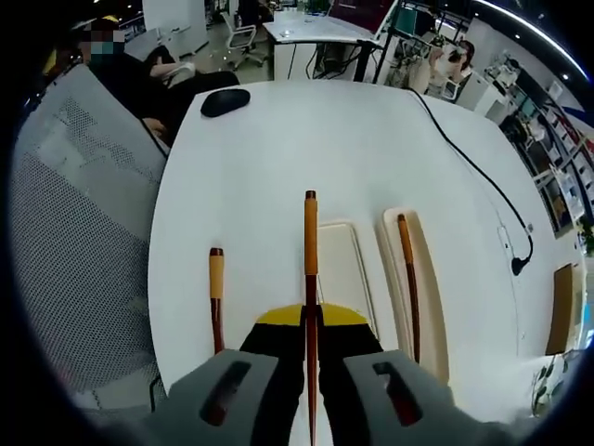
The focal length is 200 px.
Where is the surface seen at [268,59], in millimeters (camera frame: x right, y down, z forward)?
(-551, -2255, 2115)

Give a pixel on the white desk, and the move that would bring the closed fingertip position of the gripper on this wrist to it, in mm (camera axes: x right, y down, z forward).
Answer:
(278,149), offset (-52, -155, 146)

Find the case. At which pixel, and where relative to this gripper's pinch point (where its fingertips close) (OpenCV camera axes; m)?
(342, 265), offset (0.026, -0.004, 0.076)

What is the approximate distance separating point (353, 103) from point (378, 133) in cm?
10.0

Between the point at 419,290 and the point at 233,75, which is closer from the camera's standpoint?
the point at 419,290

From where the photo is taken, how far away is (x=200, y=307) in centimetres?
17.1

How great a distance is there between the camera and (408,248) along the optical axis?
20.7 cm

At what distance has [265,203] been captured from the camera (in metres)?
0.231

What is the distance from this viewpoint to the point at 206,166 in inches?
9.91

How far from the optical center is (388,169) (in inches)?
10.72

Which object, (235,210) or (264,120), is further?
(264,120)

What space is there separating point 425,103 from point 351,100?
22.4 cm

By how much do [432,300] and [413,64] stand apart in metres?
2.072

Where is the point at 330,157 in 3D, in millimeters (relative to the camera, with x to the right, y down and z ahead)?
(34, -86, 272)

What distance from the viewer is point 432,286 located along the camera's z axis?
0.179m

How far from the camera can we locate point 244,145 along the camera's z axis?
27.4 centimetres

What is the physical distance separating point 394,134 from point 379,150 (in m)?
0.071

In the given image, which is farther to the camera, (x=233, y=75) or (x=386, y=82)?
(x=386, y=82)

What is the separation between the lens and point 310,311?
110mm
